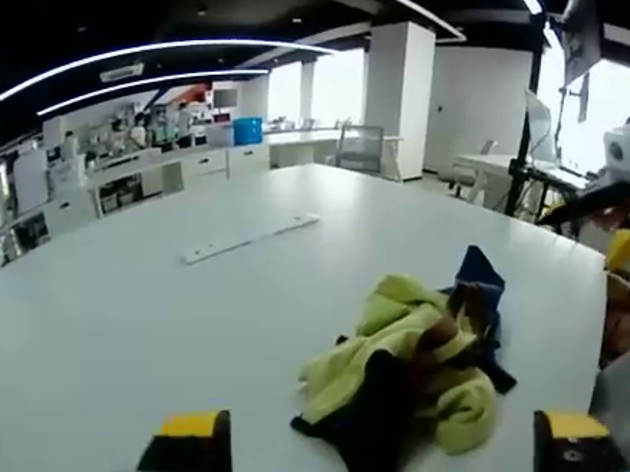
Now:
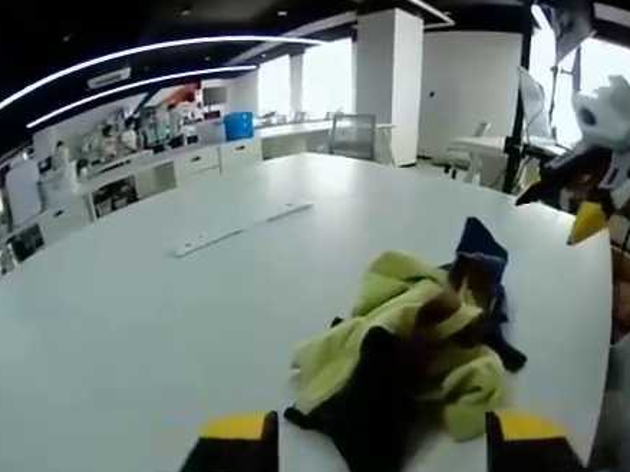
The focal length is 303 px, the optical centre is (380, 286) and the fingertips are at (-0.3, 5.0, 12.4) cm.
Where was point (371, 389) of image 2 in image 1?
[374, 405]
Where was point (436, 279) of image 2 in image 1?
[436, 303]
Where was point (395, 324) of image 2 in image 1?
[397, 348]
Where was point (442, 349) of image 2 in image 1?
[438, 371]
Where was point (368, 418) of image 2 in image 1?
[368, 431]
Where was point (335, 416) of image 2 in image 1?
[341, 427]
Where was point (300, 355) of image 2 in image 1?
[308, 370]
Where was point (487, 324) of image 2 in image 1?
[480, 350]
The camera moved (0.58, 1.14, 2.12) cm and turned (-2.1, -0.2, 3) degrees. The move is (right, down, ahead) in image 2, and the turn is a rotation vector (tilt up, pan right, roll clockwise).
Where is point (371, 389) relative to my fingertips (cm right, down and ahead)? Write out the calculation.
In image 1: (374, 405)
Lens distortion: small
Without the rotation = (374, 405) rotated by (2.1, 0.2, -3) degrees = (381, 392)
Disparity in x = 381 - 371 = 10 px
Pixels from centre = 381 - 380 = 1 px
Depth = (focal length × move right - pixels from centre × move ahead) / disparity = (303 × 0.58 - 1 × 2.12) / 10 = (175.74 - 2.12) / 10 = 173.62 / 10 = 17.4 cm
Right of the camera ≈ -0.6 cm
Down from the camera ≈ 6.2 cm
From the fingertips = (right, down, depth) - fingertips = (-0.6, 6.2, 17.4) - (-0.3, 5.0, 12.4) = (-0.3, 1.2, 5.0) cm
Between the fingers? no
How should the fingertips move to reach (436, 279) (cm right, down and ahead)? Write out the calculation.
In image 1: (436, 303)
Lens distortion: too large to triangulate
Estimated depth ≈ 31.0 cm
Right of the camera = (x - centre x) × depth / focal length = (436 - 380) × 31.0 / 303 = 5.7 cm
Down from the camera = (y - centre y) × depth / focal length = (279 - 286) × 31.0 / 303 = -0.7 cm
From the fingertips = (right, down, depth) - fingertips = (5.7, -0.7, 31.0) - (-0.3, 5.0, 12.4) = (6.0, -5.7, 18.6) cm
Between the fingers? no
